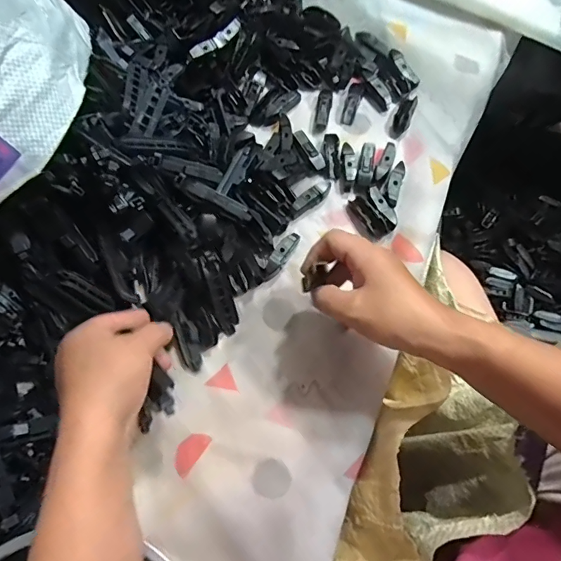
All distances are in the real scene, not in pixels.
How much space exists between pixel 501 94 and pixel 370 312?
0.58m

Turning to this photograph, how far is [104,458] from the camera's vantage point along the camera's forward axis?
250mm

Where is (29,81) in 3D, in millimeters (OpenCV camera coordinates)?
(-157, -125, 272)

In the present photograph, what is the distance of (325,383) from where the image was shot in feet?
1.28

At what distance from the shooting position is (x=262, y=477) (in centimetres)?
35.7

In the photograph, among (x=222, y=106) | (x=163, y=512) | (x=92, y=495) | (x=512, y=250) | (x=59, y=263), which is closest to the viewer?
(x=92, y=495)

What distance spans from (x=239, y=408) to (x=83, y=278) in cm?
17.9

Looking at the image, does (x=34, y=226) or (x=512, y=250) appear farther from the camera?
(x=512, y=250)

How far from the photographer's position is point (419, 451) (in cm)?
48.4

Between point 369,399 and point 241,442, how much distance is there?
11.7 centimetres

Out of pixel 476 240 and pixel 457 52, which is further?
pixel 476 240

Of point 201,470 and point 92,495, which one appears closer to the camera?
point 92,495

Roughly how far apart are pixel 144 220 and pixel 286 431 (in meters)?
0.23

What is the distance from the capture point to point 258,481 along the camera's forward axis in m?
0.36

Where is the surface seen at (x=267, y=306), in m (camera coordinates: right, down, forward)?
(-0.012, 0.025, 0.412)

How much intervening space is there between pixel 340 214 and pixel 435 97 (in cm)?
18.7

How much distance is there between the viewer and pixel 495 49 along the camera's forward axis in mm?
523

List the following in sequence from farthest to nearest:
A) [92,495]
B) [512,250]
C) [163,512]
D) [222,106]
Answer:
[512,250] → [222,106] → [163,512] → [92,495]

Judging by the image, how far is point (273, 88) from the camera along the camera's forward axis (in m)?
0.51

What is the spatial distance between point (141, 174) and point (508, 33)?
47.6cm

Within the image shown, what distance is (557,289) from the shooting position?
798 mm

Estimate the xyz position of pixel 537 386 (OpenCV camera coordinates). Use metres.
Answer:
(0.173, 0.071, 0.292)

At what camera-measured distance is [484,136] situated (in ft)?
2.86
